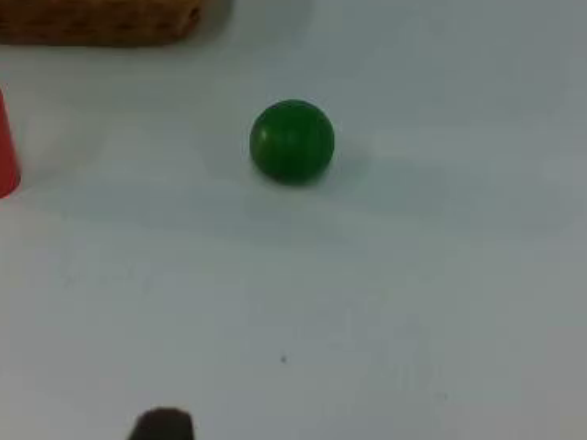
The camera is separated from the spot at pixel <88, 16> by 56cm.
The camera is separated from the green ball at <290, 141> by 49cm.
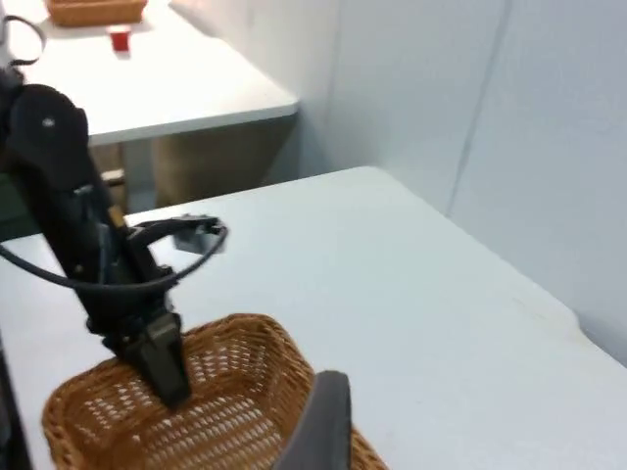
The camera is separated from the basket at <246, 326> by 53cm.
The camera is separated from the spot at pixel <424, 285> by 86cm.
